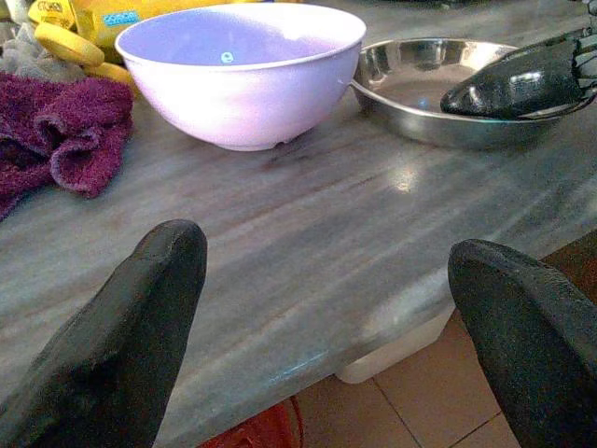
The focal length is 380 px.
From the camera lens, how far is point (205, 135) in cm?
20.7

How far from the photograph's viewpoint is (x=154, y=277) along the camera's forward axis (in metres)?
0.069

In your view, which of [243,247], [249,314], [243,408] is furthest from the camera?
[243,247]

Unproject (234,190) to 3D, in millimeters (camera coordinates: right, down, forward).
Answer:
(-35, -17, 199)

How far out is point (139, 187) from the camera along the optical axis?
20.2 centimetres

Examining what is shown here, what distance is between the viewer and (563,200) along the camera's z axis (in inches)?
7.34

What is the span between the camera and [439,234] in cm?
17.1

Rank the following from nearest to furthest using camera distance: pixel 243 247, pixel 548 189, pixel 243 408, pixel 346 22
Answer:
pixel 243 408, pixel 243 247, pixel 548 189, pixel 346 22

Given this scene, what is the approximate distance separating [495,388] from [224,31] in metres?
0.272

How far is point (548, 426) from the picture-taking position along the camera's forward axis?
0.208 feet

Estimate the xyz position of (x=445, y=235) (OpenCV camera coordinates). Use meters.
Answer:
(0.065, 0.006, 0.170)

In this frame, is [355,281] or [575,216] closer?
[355,281]

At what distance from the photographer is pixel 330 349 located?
133 mm

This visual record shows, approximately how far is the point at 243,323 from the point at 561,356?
0.102 m

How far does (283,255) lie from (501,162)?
13.8 cm

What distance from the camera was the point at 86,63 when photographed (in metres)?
0.246

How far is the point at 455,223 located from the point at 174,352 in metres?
0.141

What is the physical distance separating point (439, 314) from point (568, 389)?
0.303 ft

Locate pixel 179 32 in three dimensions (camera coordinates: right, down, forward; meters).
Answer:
(-0.080, -0.125, 0.245)

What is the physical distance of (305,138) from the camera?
237 mm

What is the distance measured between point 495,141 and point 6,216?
26.5cm

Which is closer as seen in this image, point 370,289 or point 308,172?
point 370,289

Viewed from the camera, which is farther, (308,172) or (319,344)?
(308,172)
